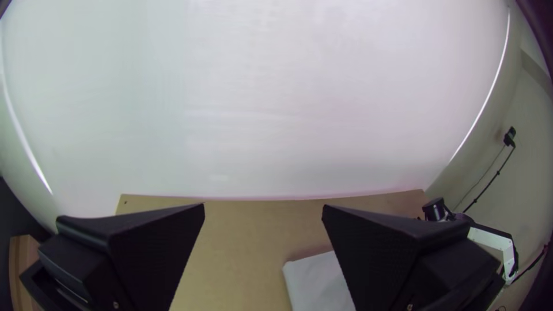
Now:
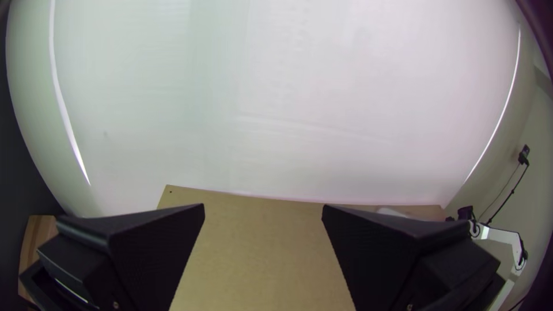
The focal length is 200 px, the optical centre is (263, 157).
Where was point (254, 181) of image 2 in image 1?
[210, 183]
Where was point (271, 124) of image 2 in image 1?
[218, 120]
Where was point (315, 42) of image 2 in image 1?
[264, 16]
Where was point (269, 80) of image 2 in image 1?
[209, 69]
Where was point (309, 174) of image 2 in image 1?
[271, 171]
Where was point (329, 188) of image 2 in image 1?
[297, 184]
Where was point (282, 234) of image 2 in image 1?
[246, 241]
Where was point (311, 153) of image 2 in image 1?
[271, 148]
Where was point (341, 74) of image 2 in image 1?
[301, 52]
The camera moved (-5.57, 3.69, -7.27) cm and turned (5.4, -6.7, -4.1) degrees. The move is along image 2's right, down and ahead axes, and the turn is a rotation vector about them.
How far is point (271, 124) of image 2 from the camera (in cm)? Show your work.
Same point in image 1: (218, 120)
Lens distortion: small
Corrected for the turn = (218, 120) rotated by (-5.4, 6.7, 4.1) degrees = (244, 138)
Disparity in x = 244 − 271 = -27 px
Pixels from centre = 244 − 263 = -19 px
Depth = (focal length × move right − pixels from centre × move ahead) / disparity = (200 × (-5.57) − (-19) × (-7.27)) / (-27) = (-1114 − 138.13) / (-27) = -1252.13 / (-27) = 46.4 cm
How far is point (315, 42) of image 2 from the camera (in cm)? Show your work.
Same point in image 1: (264, 16)
Lens distortion: too large to triangulate
Depth ≈ 34.2 cm
